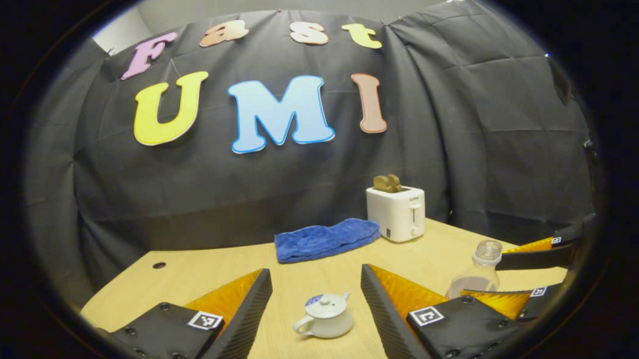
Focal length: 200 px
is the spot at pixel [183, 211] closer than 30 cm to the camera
No.
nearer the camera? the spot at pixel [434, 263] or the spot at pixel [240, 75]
spot at pixel [434, 263]
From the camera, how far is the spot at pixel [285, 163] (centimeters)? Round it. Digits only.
66
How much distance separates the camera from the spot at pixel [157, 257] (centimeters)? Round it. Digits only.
48
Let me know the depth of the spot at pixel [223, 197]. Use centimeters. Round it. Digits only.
60
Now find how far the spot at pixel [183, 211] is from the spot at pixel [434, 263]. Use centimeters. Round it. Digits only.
80
